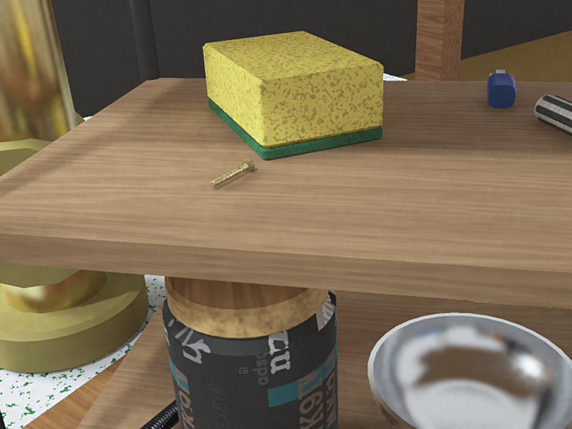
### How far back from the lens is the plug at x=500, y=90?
about 36.2 centimetres

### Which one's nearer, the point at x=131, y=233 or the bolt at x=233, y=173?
the point at x=131, y=233

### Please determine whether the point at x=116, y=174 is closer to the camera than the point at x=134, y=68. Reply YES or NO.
YES

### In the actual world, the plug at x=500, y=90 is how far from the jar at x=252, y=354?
about 20.4 centimetres

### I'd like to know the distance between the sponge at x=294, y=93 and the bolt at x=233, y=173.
about 4.8 centimetres

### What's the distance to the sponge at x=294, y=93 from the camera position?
about 30.4 centimetres

